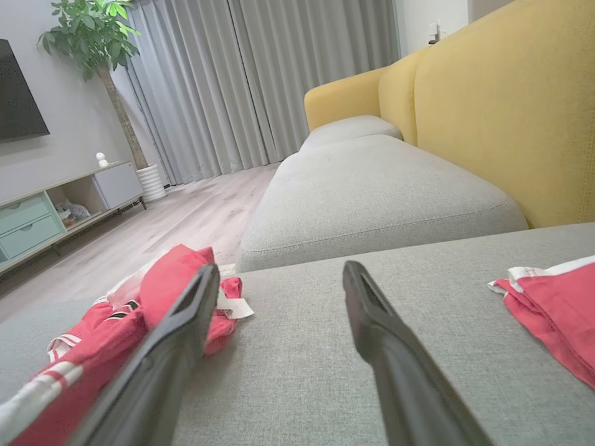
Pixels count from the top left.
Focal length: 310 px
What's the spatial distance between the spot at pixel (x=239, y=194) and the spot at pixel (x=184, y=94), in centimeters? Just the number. 177.5
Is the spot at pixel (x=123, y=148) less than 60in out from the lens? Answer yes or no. No
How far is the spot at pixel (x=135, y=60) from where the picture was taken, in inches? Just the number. 138.1
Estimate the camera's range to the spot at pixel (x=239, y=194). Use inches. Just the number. 103.0
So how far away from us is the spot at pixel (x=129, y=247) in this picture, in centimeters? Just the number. 194.1
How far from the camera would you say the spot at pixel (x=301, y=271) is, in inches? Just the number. 15.7
